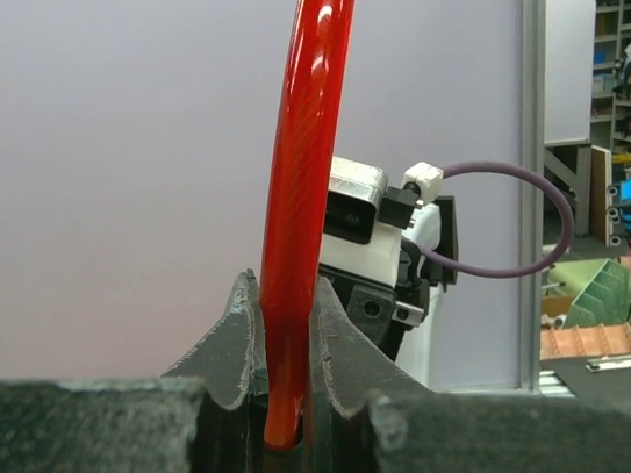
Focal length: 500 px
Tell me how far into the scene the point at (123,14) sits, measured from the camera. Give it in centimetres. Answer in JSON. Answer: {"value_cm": 74}
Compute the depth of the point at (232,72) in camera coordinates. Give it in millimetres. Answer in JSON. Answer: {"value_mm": 766}
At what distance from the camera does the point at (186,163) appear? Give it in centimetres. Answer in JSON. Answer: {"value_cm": 81}
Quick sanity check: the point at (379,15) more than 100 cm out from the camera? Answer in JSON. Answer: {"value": false}
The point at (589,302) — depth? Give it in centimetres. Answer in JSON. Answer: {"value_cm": 195}
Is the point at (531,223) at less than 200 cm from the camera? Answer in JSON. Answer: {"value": true}
